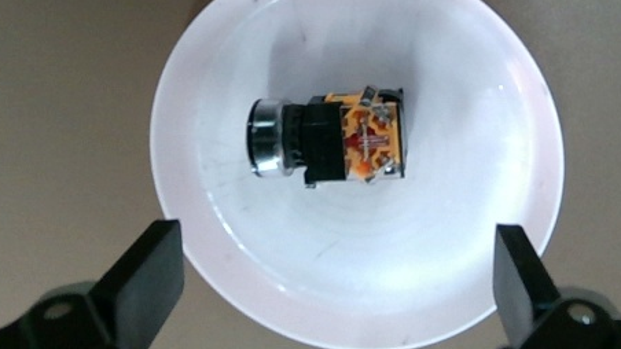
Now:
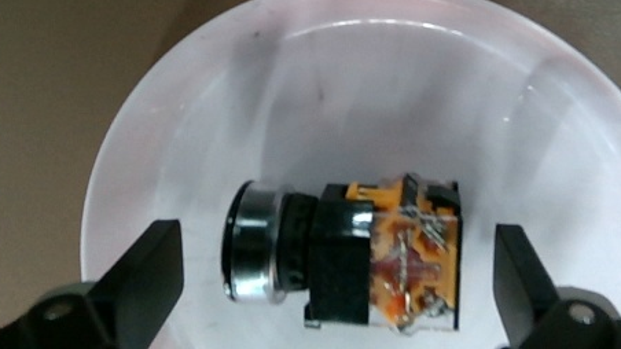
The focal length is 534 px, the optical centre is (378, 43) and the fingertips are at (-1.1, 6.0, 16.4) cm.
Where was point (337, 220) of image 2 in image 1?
[320, 116]
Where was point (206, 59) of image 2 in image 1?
[223, 20]
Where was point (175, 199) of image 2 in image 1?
[210, 120]
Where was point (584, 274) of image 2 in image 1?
[487, 138]
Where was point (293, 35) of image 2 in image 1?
out of view
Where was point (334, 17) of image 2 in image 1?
out of view
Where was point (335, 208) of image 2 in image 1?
[318, 108]
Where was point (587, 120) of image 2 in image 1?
[481, 39]
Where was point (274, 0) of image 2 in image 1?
out of view
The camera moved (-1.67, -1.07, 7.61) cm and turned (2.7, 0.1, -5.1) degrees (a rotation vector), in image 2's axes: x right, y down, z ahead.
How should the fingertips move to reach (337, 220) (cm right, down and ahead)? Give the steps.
In image 1: (320, 116)
Lens distortion: small
Without the rotation = (320, 116) rotated by (-2.7, -0.1, 5.1) degrees = (311, 136)
Disparity in y = 136 - 220 = -84 px
Pixels from centre = 136 - 43 = 93 px
Depth = (focal length * move down - pixels from centre * move ahead) / disparity = (534 * (-1.07) - 93 * 7.61) / (-84) = (-571.38 - 707.73) / (-84) = -1279.11 / (-84) = 15.2 cm
Right of the camera = (x - centre x) * depth / focal length = (337 - 378) * 15.2 / 534 = -1.2 cm
Down from the camera = (y - centre y) * depth / focal length = (220 - 43) * 15.2 / 534 = 5.0 cm
Offset = (right, down, depth) - fingertips = (-1.2, 5.0, 15.2) - (-1.1, 6.0, 16.4) = (-0.1, -1.0, -1.2) cm
Between the fingers? maybe
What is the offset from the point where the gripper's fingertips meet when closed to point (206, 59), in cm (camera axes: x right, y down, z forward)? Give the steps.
In image 1: (223, 20)
Lens distortion: small
Without the rotation = (223, 20) rotated by (-2.7, -0.1, 5.1) degrees = (224, 31)
Disparity in y = 31 - 59 = -28 px
Pixels from centre = 31 - 43 = -12 px
Depth = (focal length * move down - pixels from centre * move ahead) / disparity = (534 * (-1.07) - (-12) * 7.61) / (-28) = (-571.38 - (-91.32)) / (-28) = -480.06 / (-28) = 17.1 cm
Right of the camera = (x - centre x) * depth / focal length = (206 - 378) * 17.1 / 534 = -5.5 cm
Down from the camera = (y - centre y) * depth / focal length = (59 - 43) * 17.1 / 534 = 0.5 cm
Offset = (right, down, depth) - fingertips = (-5.5, 0.5, 17.1) - (-1.1, 6.0, 16.4) = (-4.4, -5.5, 0.7) cm
Between the fingers? no
